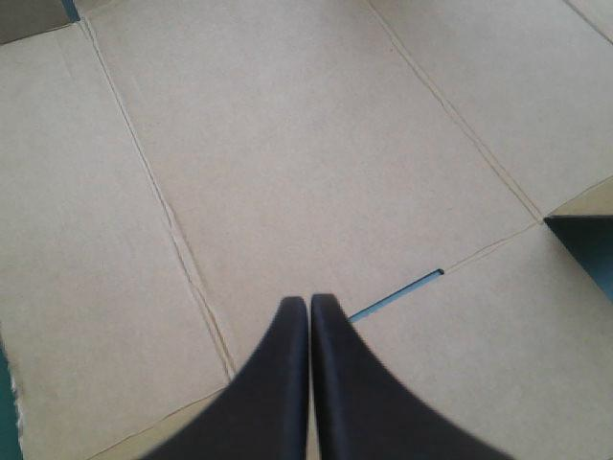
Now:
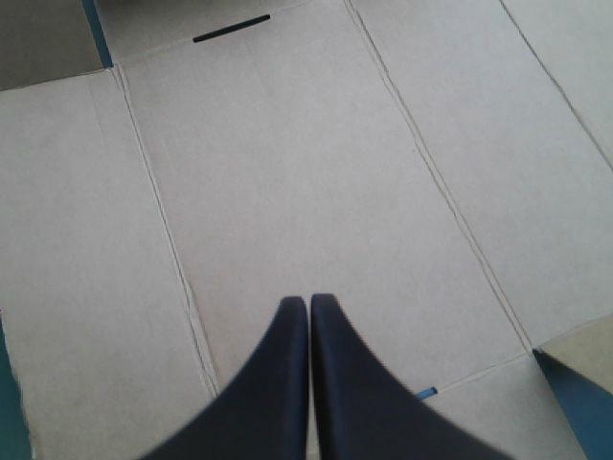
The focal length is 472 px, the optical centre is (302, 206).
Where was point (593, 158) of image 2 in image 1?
[577, 31]
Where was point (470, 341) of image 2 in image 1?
[474, 219]
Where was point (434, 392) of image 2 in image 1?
[440, 273]
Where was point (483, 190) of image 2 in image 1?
[466, 75]
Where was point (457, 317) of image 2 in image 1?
[456, 198]
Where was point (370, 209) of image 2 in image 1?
[350, 109]
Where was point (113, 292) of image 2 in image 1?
[90, 221]
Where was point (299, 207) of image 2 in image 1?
[277, 118]
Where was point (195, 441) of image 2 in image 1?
on the gripper
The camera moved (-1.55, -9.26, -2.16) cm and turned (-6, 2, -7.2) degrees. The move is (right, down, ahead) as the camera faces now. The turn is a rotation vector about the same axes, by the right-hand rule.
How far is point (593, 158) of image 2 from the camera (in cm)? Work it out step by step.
Same point in image 1: (577, 31)
Lens distortion: small
Without the rotation = (577, 31) rotated by (6, -2, 7.2) degrees = (589, 13)
Disparity in y = 13 - 158 = -145 px
Pixels from centre = 13 - 206 = -193 px
Depth = (focal length * move down - pixels from centre * move ahead) / disparity = (472 * (-9.26) - (-193) * (-2.16)) / (-145) = (-4370.72 - 416.88) / (-145) = -4787.6 / (-145) = 33.0 cm
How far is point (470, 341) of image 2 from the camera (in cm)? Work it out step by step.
Same point in image 1: (474, 219)
Lens distortion: small
Without the rotation = (474, 219) rotated by (6, -2, 7.2) degrees = (456, 190)
Disparity in y = 190 - 341 = -151 px
Pixels from centre = 190 - 206 = -16 px
Depth = (focal length * move down - pixels from centre * move ahead) / disparity = (472 * (-9.26) - (-16) * (-2.16)) / (-151) = (-4370.72 - 34.56) / (-151) = -4405.28 / (-151) = 29.2 cm
